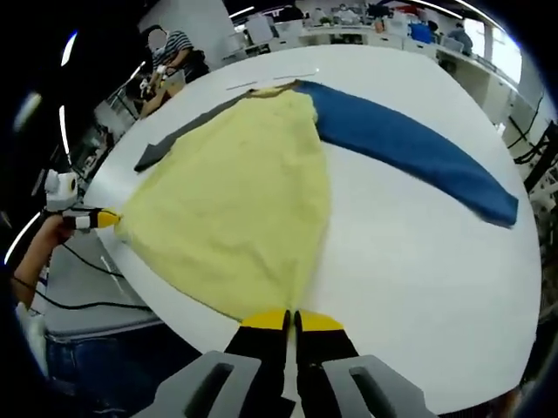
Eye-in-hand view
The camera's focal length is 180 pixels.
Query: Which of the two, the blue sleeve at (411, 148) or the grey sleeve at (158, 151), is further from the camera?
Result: the grey sleeve
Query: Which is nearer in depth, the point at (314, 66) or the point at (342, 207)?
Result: the point at (342, 207)
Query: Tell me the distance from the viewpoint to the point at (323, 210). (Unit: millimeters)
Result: approx. 165 mm
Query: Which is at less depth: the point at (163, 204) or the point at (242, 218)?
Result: the point at (242, 218)
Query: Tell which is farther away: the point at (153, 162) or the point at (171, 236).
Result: the point at (153, 162)
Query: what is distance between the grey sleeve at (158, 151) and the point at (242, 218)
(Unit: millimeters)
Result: approx. 385 mm
